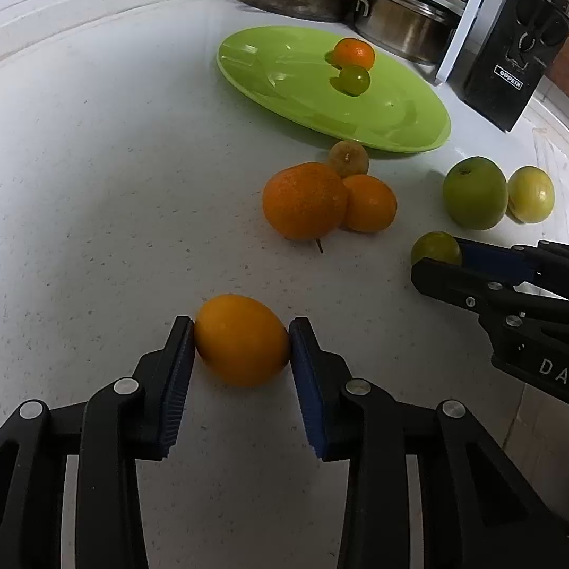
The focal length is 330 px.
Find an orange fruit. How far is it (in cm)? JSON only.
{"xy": [241, 338], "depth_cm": 10.6}
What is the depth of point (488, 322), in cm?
9.7
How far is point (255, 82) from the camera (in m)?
0.232
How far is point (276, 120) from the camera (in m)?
0.227
